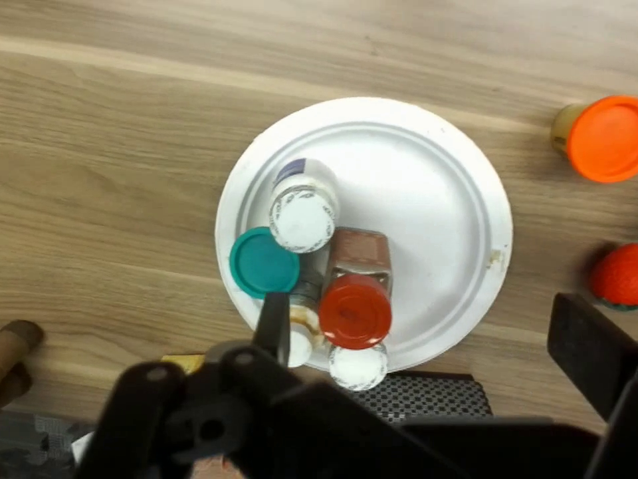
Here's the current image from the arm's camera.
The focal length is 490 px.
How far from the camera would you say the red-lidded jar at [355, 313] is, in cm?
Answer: Roughly 28.3 cm from the viewpoint.
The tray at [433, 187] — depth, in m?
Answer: It's roughly 0.361 m from the lens.
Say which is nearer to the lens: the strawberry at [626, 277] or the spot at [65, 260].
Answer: the strawberry at [626, 277]
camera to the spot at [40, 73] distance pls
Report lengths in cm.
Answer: I'd estimate 36.3 cm.
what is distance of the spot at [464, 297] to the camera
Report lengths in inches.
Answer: Roughly 14.8 in.
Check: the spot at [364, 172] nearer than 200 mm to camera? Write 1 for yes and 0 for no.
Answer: 0
